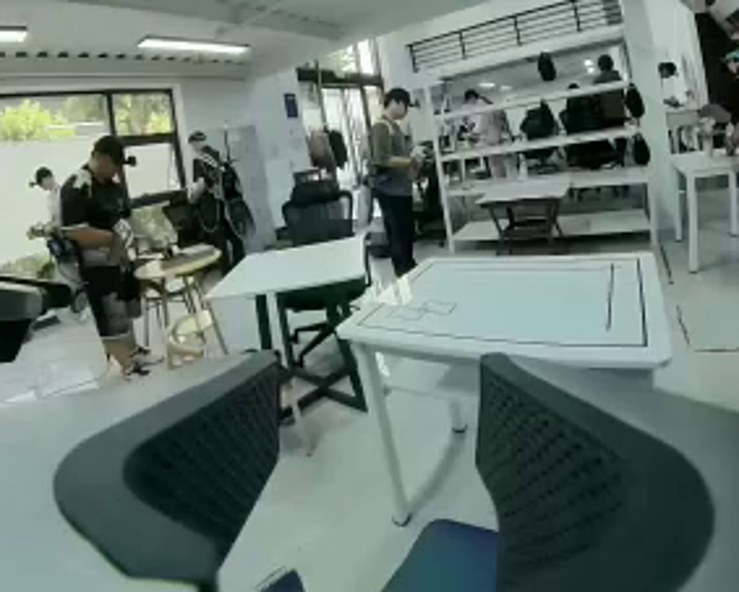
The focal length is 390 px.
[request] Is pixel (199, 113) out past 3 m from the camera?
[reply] yep
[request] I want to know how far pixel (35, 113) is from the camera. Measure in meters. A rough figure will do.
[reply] 3.6 m
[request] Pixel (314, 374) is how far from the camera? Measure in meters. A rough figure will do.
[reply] 2.4 m
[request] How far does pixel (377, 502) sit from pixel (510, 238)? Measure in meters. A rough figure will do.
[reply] 2.3 m
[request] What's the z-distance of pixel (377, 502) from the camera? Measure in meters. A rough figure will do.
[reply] 1.5 m
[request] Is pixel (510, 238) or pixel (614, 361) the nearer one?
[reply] pixel (614, 361)
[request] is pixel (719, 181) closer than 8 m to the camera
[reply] yep
